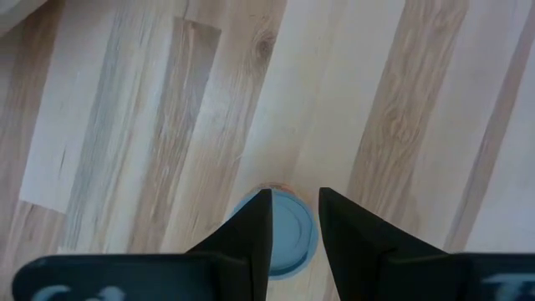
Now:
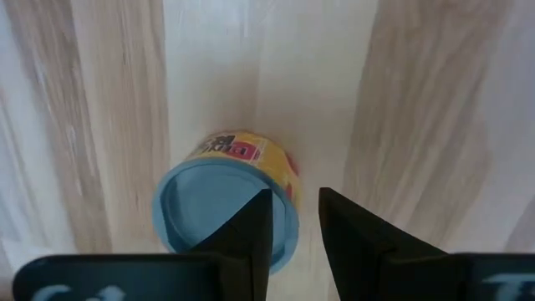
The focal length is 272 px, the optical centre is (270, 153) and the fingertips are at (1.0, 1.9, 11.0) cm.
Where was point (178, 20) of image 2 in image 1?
[261, 120]
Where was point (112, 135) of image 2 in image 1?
[194, 177]
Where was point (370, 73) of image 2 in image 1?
[358, 163]
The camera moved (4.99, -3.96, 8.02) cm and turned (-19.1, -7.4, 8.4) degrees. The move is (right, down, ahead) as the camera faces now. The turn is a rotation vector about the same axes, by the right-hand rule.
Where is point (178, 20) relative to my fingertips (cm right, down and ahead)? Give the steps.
Same point in image 1: (261, 120)
Lens distortion: small
With the camera's turn undone = (261, 120) rotated by (19.1, 7.4, -8.4) degrees = (285, 19)
Disparity in x = 285 - 178 = 107 px
Pixels from centre = 285 - 270 = 15 px
Depth = (focal length × move right - pixels from centre × move ahead) / disparity = (272 × 4.99 - 15 × 8.02) / 107 = (1357.28 - 120.3) / 107 = 1236.98 / 107 = 11.6 cm
Right of the camera = (x - centre x) × depth / focal length = (178 - 270) × 11.6 / 272 = -3.9 cm
Down from the camera = (y - centre y) × depth / focal length = (20 - 153) × 11.6 / 272 = -5.7 cm
From the fingertips = (right, down, depth) - fingertips = (-3.9, -5.7, 11.6) - (1.0, 1.9, 11.0) = (-4.9, -7.6, 0.6) cm
Between the fingers? no
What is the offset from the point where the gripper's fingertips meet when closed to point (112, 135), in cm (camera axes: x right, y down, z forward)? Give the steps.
Same point in image 1: (194, 177)
Lens distortion: small
With the camera's turn undone = (194, 177) rotated by (19.1, 7.4, -8.4) degrees = (227, 94)
Disparity in x = 227 - 112 = 115 px
Pixels from centre = 227 - 270 = -43 px
Depth = (focal length × move right - pixels from centre × move ahead) / disparity = (272 × 4.99 - (-43) × 8.02) / 115 = (1357.28 - (-344.86)) / 115 = 1702.14 / 115 = 14.8 cm
Right of the camera = (x - centre x) × depth / focal length = (112 - 270) × 14.8 / 272 = -8.6 cm
Down from the camera = (y - centre y) × depth / focal length = (135 - 153) × 14.8 / 272 = -1.0 cm
From the fingertips = (right, down, depth) - fingertips = (-8.6, -1.0, 14.8) - (1.0, 1.9, 11.0) = (-9.6, -2.9, 3.8) cm
Between the fingers? no
